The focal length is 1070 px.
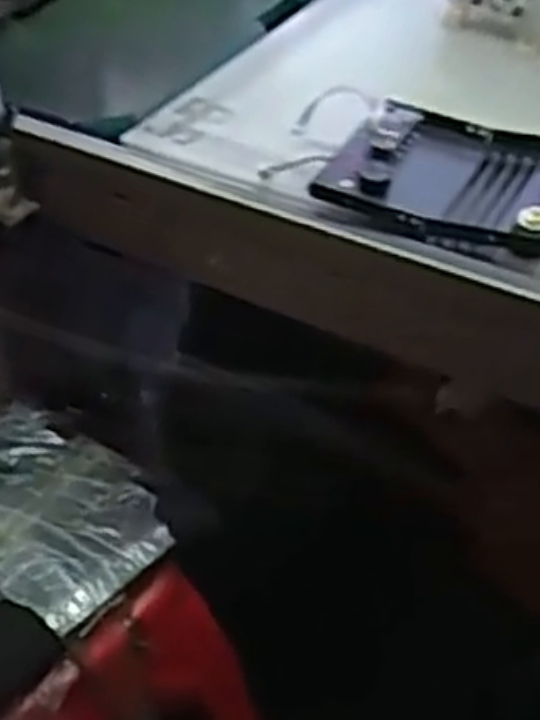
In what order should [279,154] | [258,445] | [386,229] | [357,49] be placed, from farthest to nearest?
[258,445] > [357,49] > [279,154] > [386,229]

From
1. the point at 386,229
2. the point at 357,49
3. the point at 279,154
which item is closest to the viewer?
the point at 386,229

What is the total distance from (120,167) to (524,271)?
0.39 meters

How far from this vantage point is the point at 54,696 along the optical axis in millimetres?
884

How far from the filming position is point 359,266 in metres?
0.89

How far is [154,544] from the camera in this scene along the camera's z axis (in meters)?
0.97

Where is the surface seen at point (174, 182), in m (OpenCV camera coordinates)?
(-0.085, -0.156, 0.971)

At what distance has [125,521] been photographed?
0.99 meters

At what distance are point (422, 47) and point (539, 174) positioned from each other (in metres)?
0.31

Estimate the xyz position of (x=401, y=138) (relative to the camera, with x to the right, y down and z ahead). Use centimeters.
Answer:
(11.4, -19.1, 96.4)

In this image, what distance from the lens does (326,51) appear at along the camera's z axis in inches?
44.53

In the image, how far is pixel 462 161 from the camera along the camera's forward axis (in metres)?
0.94

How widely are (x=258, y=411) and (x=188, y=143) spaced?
0.54 meters

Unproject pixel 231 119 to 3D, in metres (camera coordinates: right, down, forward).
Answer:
(-0.038, -0.230, 1.065)

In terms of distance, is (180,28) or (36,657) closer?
(36,657)

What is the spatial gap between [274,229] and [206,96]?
0.821 feet

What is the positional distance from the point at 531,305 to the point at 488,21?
0.45 metres

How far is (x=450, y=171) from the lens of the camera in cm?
93.9

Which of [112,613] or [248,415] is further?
[248,415]

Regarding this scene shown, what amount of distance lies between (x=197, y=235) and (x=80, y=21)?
376 millimetres

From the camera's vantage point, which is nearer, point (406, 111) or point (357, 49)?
point (406, 111)

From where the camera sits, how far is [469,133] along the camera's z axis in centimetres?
96.6

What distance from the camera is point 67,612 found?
917 millimetres
